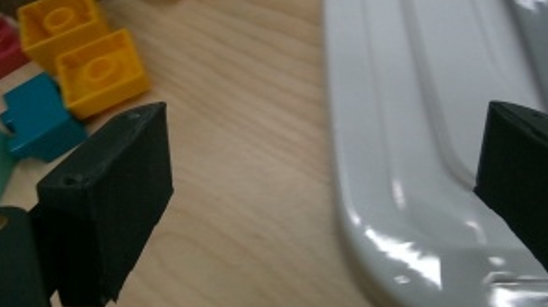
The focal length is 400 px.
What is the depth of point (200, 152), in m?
0.152
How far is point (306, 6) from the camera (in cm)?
19.3
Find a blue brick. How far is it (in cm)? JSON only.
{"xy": [37, 119], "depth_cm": 15.0}
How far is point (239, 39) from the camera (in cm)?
18.5
